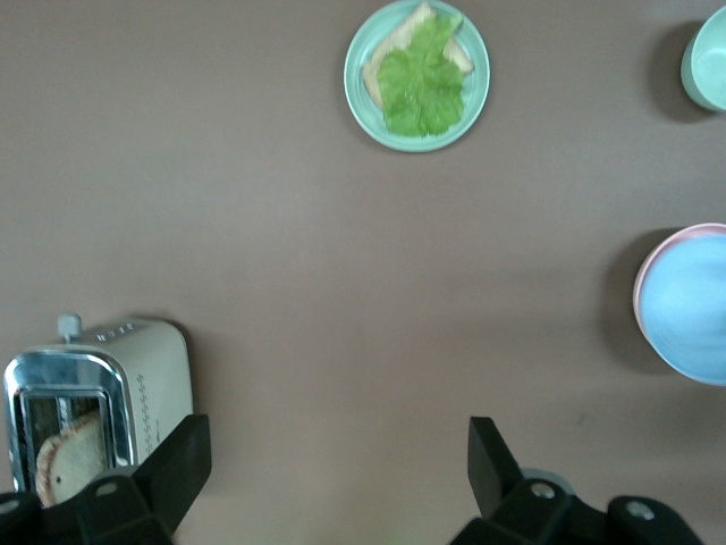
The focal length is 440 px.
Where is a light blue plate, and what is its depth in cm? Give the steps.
Location: (684, 284)
Opposite edges: (682, 241), (682, 374)
Apparent size = 374 - 241 = 133 px
Actual size ≈ 18.3 cm
Depth = focal length × actual size / apparent size = 440 × 18.3 / 133 = 60.5 cm
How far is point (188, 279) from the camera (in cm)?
66.6
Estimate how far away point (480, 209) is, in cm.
63.4
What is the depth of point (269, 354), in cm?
67.4
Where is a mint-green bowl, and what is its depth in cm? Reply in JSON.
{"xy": [705, 59], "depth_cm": 58.5}
